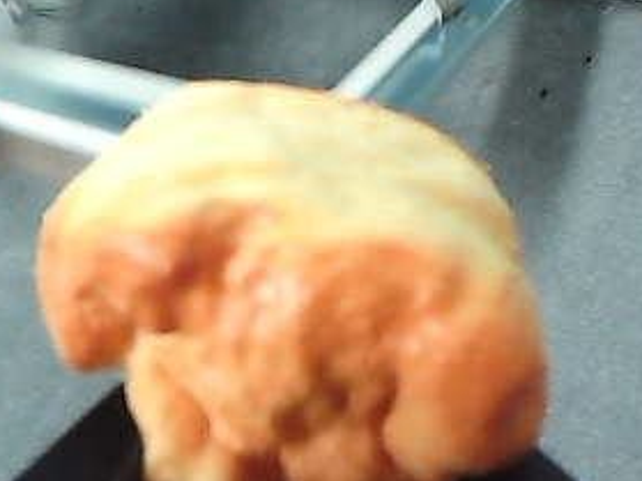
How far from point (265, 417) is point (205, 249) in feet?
0.046

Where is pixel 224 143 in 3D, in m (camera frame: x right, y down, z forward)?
(-0.009, -0.009, 0.092)

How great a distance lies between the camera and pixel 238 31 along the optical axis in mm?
482

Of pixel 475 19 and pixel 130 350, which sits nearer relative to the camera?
pixel 130 350

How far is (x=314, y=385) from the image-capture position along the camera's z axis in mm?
83

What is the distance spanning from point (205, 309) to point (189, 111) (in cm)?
2.3

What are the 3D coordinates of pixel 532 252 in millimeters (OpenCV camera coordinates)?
(77, 4, 386)

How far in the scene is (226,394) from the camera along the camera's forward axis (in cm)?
8.4

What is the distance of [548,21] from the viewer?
0.423 meters

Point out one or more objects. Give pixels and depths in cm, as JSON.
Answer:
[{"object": "bread", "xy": [291, 332], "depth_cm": 8.1}]

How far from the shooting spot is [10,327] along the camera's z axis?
0.456m

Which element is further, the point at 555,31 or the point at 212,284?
the point at 555,31

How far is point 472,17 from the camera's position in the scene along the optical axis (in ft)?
1.287

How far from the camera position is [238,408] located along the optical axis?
3.29 inches

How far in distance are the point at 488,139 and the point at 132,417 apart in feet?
1.076

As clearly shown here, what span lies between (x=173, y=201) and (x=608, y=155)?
32.9 centimetres

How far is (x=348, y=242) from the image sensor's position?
0.083 meters
